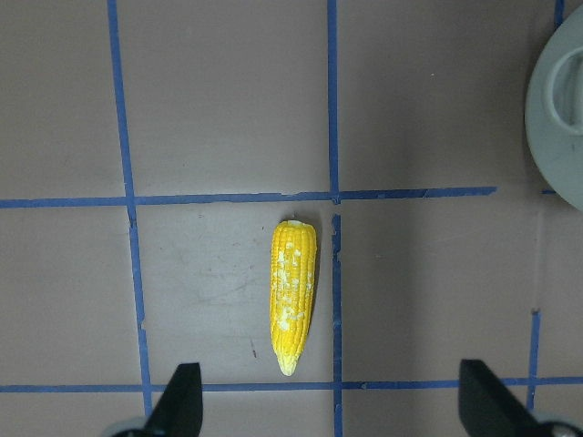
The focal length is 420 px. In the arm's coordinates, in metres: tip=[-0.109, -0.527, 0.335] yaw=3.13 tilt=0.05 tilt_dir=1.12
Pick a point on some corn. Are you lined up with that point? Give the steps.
Corn: at (294, 237)
Where the gripper would land: (311, 229)
Offset right in the picture ≈ -0.019 m
Offset up in the picture ≈ -0.006 m
Picture right, in the arm's axes = (cos(yaw), sin(yaw)) = (cos(3.13), sin(3.13)) = (-1.000, 0.012)
Picture up, in the arm's axes = (-sin(yaw), cos(yaw)) = (-0.012, -1.000)
Move = offset right * picture right + offset up * picture up = -0.019 * (-1.000, 0.012) + (-0.006) * (-0.012, -1.000) = (0.019, 0.006) m
Target = tip + move = (-0.109, -0.527) + (0.019, 0.006) = (-0.090, -0.521) m
Length of the move = sqrt(0.019^2 + 0.006^2) = 0.01992 m
Lined up (within 0.02 m)? 0.01992 < 0.02, so yes
